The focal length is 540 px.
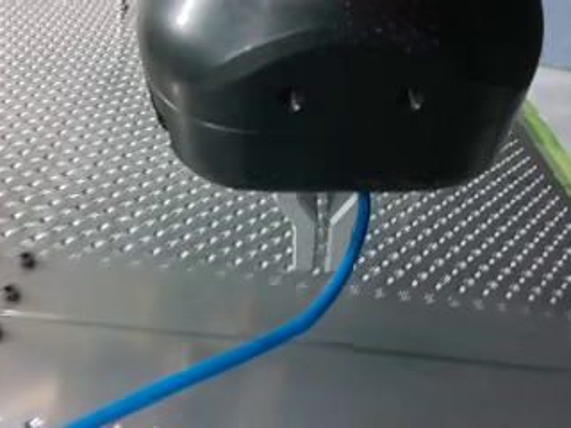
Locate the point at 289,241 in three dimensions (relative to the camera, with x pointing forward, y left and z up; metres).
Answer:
(0.431, -0.004, -0.022)

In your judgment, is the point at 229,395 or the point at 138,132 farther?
the point at 138,132

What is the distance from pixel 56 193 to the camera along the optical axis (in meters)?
0.42

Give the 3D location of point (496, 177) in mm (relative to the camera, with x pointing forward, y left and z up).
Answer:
(591, -228, 39)

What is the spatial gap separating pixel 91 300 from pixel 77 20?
48.3 cm

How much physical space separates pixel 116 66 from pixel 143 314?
369 mm

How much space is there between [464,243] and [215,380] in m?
0.27

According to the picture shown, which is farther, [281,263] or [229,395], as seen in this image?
[281,263]

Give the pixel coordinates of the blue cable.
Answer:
(254, 343)

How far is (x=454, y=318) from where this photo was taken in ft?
1.31

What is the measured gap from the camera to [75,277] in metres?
0.35

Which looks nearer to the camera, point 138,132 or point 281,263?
point 281,263

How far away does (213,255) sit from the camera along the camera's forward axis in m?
0.40

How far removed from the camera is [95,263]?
36.9 centimetres

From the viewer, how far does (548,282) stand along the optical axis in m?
0.46

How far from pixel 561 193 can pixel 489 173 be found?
0.08m

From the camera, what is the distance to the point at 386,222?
0.48 metres

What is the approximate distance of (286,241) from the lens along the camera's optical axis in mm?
431
